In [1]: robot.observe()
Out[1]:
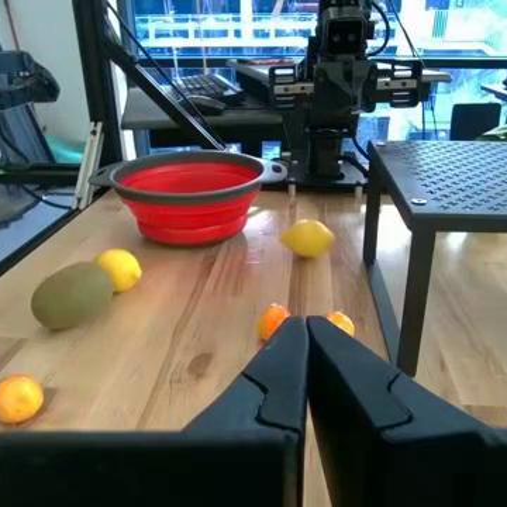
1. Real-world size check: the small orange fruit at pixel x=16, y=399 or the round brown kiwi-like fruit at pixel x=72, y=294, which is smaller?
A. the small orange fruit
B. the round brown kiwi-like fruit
A.
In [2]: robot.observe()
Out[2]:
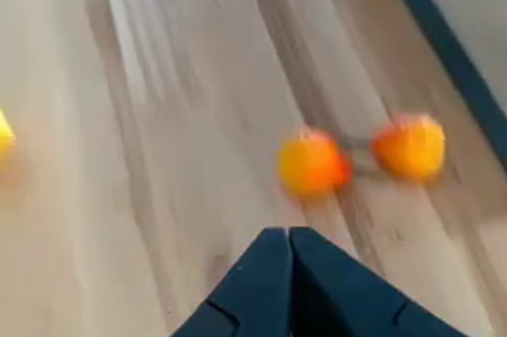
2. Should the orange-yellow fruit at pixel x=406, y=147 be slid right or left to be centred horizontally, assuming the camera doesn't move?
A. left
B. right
A.
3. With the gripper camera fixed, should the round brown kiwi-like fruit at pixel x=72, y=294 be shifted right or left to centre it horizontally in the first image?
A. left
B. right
B.
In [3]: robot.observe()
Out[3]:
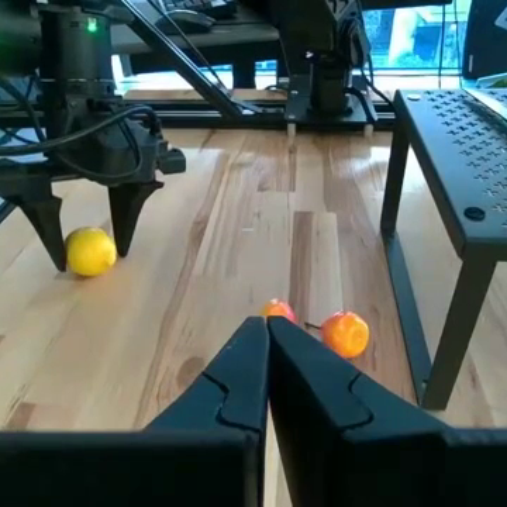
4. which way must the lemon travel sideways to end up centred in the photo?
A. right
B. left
A.
